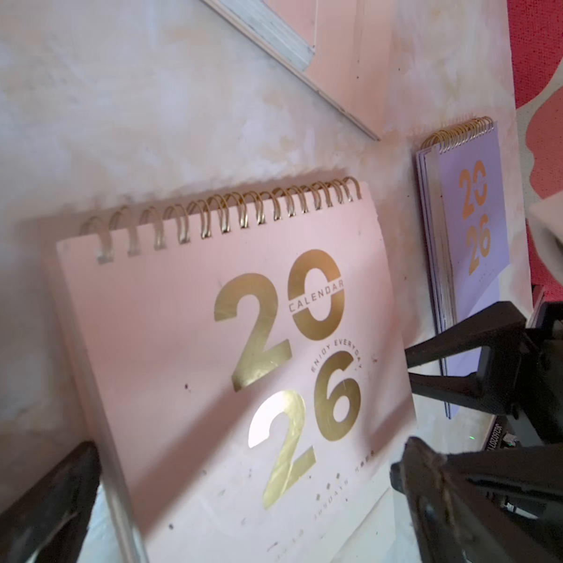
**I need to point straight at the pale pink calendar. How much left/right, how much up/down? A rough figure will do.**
1 cm left / 3 cm up

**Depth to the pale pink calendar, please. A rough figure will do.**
11 cm

